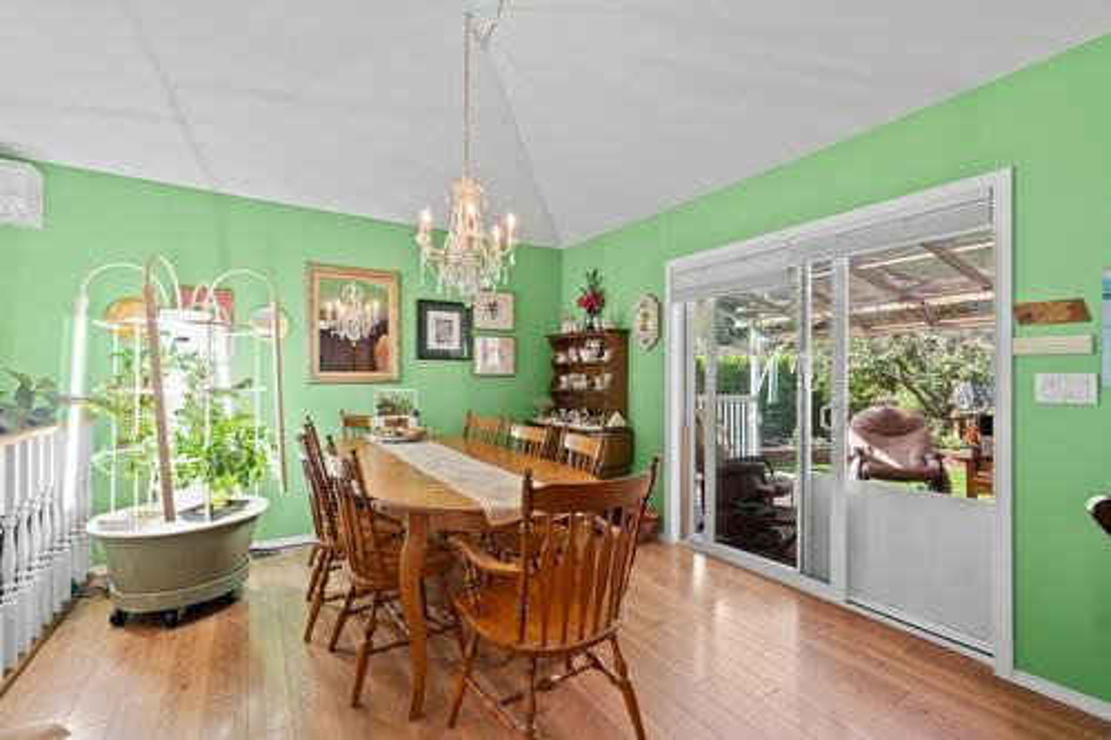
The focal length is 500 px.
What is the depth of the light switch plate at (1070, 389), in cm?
197.2
